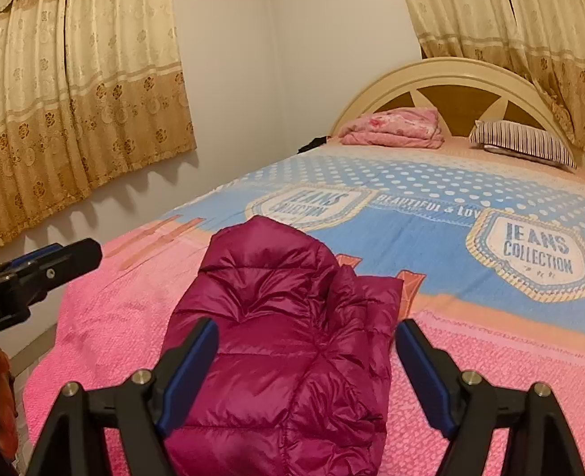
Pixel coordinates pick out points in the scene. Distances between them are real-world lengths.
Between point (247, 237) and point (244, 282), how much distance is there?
5.2 centimetres

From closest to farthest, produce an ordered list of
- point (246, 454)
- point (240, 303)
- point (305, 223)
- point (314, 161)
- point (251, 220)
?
point (246, 454)
point (240, 303)
point (251, 220)
point (305, 223)
point (314, 161)

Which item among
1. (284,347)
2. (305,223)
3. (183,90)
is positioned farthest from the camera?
(183,90)

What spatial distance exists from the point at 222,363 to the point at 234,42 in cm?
219.8

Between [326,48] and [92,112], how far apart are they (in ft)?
5.47

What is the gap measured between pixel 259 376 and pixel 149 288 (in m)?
0.37

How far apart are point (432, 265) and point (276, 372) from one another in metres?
0.33

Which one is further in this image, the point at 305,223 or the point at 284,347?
the point at 305,223

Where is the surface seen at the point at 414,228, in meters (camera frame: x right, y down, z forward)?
(0.245, -0.021, 0.517)

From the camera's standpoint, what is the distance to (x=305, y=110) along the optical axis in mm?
2099

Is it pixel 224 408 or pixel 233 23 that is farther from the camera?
pixel 233 23

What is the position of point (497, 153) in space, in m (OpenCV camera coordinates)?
(1.035, -0.446, 1.060)

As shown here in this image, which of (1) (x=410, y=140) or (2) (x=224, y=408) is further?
(1) (x=410, y=140)

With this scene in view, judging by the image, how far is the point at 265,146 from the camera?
2.17 meters

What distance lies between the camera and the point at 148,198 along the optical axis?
1481 mm

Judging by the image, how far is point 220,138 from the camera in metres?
1.81

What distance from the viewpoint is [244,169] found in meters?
2.04

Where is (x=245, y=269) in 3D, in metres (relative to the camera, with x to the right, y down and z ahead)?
(-0.048, 0.032, 0.276)

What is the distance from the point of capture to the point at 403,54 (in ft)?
4.67

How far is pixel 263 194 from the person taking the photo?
0.84m

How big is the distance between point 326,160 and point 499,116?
116.2 centimetres

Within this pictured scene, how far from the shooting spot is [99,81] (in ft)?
3.22

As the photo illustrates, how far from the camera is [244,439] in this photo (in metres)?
0.13
